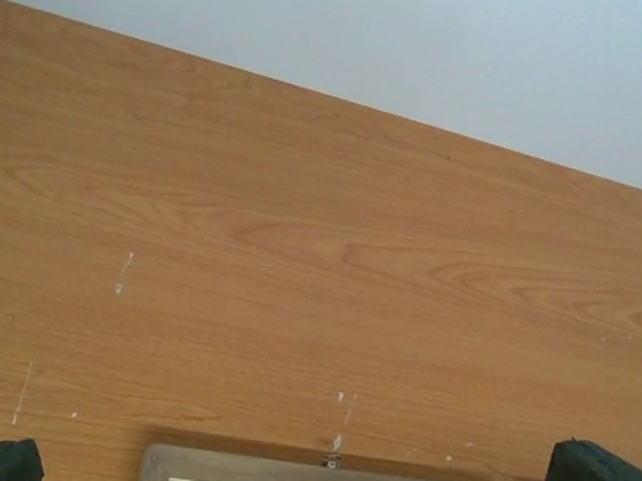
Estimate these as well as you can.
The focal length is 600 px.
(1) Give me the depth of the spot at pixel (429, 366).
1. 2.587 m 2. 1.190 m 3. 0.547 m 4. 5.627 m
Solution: 3. 0.547 m
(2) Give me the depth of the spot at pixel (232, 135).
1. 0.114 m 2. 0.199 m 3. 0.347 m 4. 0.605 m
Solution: 4. 0.605 m
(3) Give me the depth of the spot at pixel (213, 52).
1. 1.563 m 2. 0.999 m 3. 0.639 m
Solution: 3. 0.639 m
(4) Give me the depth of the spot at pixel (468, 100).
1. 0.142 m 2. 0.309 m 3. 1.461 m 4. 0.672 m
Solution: 4. 0.672 m
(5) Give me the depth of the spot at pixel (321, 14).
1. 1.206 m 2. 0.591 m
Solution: 2. 0.591 m
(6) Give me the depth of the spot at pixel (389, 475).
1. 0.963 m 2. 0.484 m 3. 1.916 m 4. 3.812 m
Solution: 2. 0.484 m
